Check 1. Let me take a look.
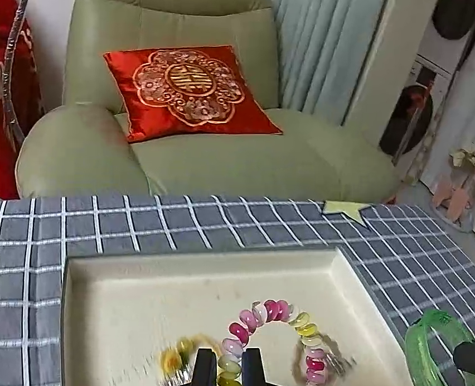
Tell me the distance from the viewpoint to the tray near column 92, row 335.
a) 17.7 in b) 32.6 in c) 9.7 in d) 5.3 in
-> c
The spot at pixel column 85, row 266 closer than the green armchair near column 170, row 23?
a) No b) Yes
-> b
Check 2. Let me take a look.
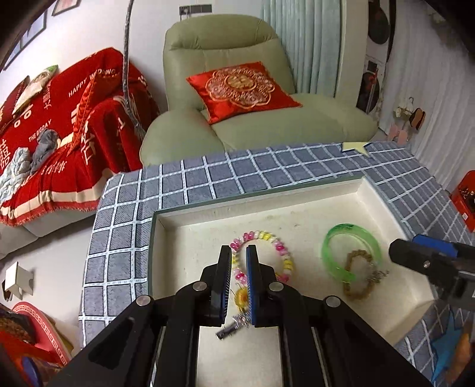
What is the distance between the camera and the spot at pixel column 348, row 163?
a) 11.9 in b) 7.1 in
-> a
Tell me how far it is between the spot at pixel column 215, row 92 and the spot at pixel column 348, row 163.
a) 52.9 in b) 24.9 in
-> b
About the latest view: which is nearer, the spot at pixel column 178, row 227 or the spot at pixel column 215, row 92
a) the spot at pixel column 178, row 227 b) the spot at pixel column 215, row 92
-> a
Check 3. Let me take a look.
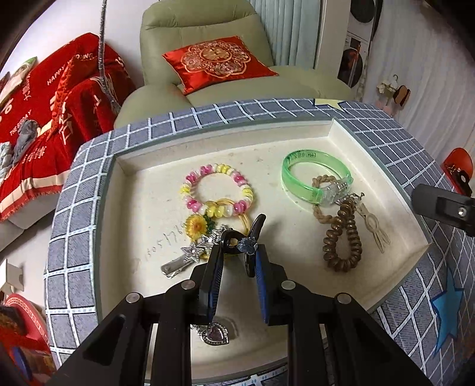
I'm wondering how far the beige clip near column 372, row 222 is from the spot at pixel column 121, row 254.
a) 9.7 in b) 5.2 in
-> a
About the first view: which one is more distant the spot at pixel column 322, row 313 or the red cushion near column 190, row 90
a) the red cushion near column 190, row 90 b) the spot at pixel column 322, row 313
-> a
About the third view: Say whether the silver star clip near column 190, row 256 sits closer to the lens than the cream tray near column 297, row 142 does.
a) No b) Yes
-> b
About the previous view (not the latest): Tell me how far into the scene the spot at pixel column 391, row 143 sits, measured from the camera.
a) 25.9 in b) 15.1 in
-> b
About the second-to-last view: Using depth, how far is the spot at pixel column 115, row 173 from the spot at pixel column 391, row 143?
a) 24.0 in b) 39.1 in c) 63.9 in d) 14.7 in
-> b
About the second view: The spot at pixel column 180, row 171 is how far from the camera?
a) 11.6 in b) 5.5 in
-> a
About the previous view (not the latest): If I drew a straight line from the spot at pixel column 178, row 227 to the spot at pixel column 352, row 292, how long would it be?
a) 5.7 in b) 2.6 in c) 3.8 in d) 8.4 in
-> d
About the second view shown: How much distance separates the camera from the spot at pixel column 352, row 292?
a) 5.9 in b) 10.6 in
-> a
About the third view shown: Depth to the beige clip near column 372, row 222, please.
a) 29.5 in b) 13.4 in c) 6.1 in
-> c
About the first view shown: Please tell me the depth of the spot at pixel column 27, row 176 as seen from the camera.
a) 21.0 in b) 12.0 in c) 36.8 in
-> a
